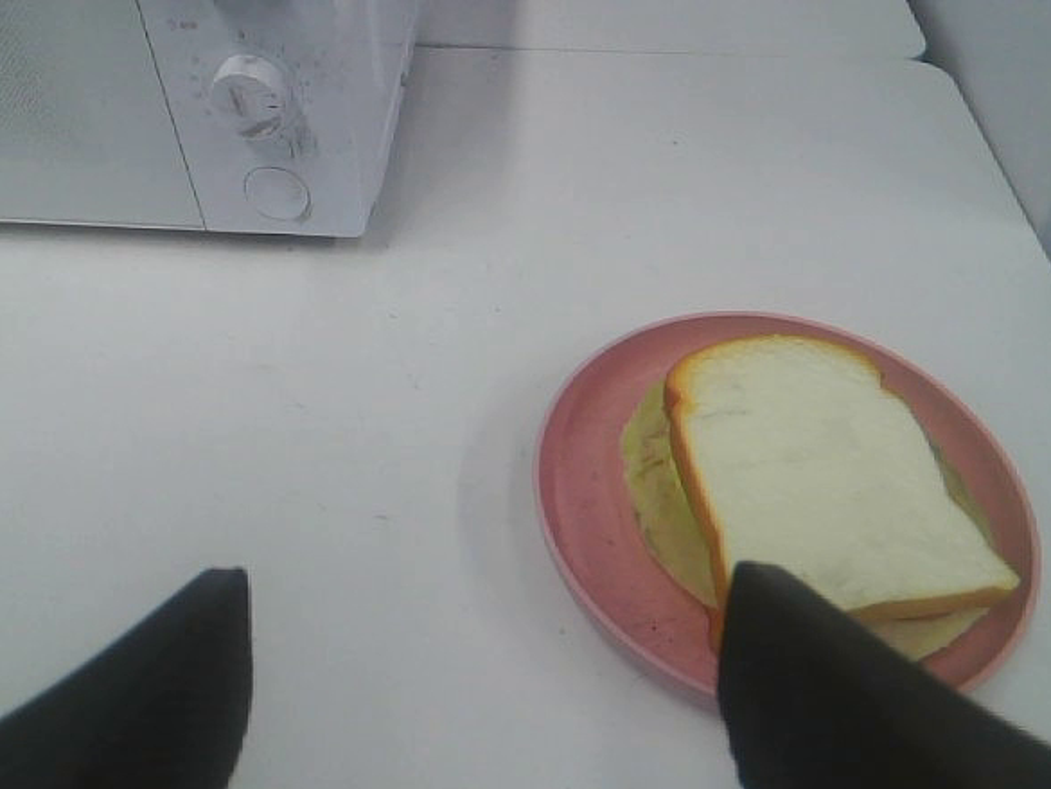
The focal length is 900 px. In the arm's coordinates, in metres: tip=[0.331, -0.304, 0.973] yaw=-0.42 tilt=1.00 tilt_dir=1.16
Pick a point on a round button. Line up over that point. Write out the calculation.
Round button: at (277, 193)
Where the gripper would land: below the image
Offset right in the image ≈ -0.109 m
Offset up in the image ≈ 0.339 m
Image right, in the arm's axes = (cos(yaw), sin(yaw)) = (cos(-0.42), sin(-0.42)) = (0.913, -0.408)
Image up, in the arm's axes = (-sin(yaw), cos(yaw)) = (0.408, 0.913)
Move = offset right × image right + offset up × image up = -0.109 × (0.913, -0.408) + 0.339 × (0.408, 0.913) = (0.039, 0.354) m
Target = tip + move = (0.331, -0.304) + (0.039, 0.354) = (0.370, 0.050) m
Distance to move = √(0.039² + 0.354²) = 0.356 m
Lined up already (within 0.02 m)? 0.356 ≥ 0.02, so no
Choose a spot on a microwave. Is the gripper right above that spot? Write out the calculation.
Microwave: at (185, 115)
Where the gripper would land: below the image
Offset right in the image ≈ -0.148 m
Offset up in the image ≈ 0.344 m
Image right, in the arm's axes = (cos(yaw), sin(yaw)) = (cos(-0.42), sin(-0.42)) = (0.913, -0.408)
Image up, in the arm's axes = (-sin(yaw), cos(yaw)) = (0.408, 0.913)
Move = offset right × image right + offset up × image up = -0.148 × (0.913, -0.408) + 0.344 × (0.408, 0.913) = (0.005, 0.374) m
Target = tip + move = (0.331, -0.304) + (0.005, 0.374) = (0.336, 0.070) m
Distance to move = √(0.005² + 0.374²) = 0.374 m
Lined up (within 0.02 m)? 0.374 ≥ 0.02, so no
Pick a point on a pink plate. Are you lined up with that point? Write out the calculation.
Pink plate: at (617, 579)
Where the gripper would land: below the image
Offset right in the image ≈ 0.063 m
Offset up in the image ≈ 0.121 m
Image right, in the arm's axes = (cos(yaw), sin(yaw)) = (cos(-0.42), sin(-0.42)) = (0.913, -0.408)
Image up, in the arm's axes = (-sin(yaw), cos(yaw)) = (0.408, 0.913)
Move = offset right × image right + offset up × image up = 0.063 × (0.913, -0.408) + 0.121 × (0.408, 0.913) = (0.107, 0.085) m
Target = tip + move = (0.331, -0.304) + (0.107, 0.085) = (0.438, -0.219) m
Distance to move = √(0.107² + 0.085²) = 0.137 m
Lined up (within 0.02 m)? 0.137 ≥ 0.02, so no
